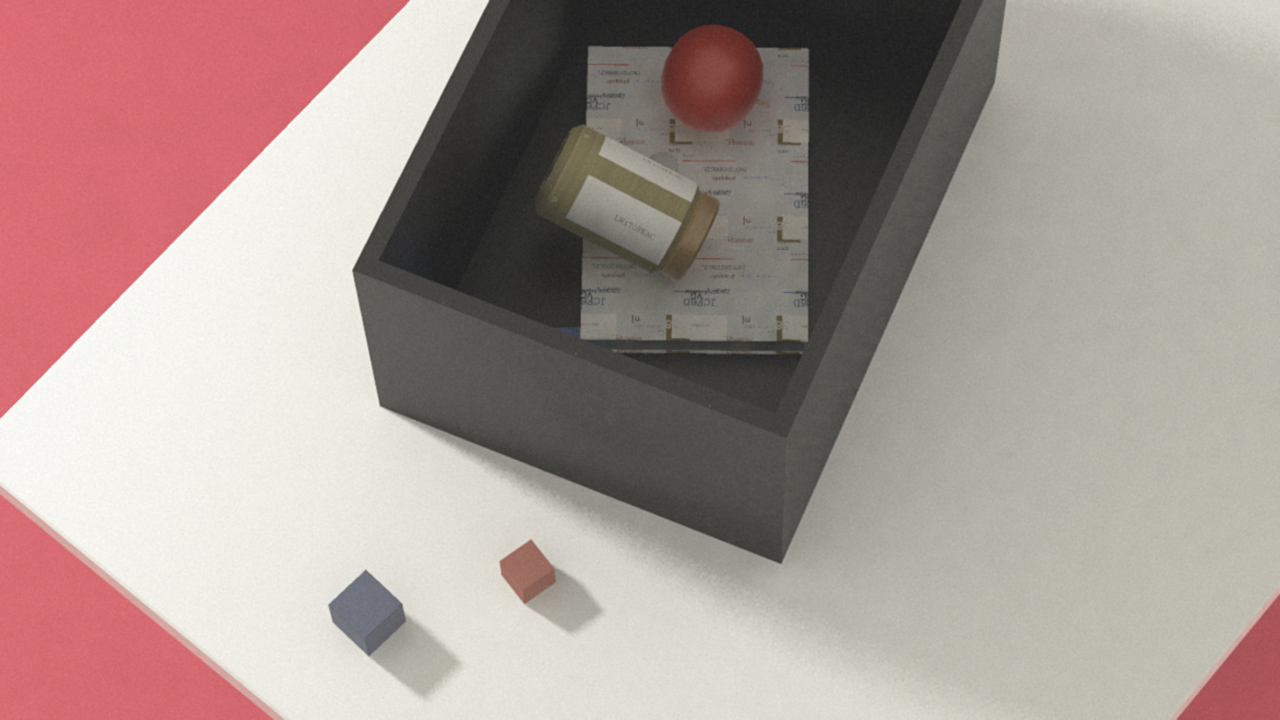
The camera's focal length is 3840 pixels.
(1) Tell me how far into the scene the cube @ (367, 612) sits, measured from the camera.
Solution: 2.55 metres.
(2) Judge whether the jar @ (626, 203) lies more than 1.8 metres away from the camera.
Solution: Yes.
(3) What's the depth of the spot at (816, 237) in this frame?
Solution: 2.69 metres.
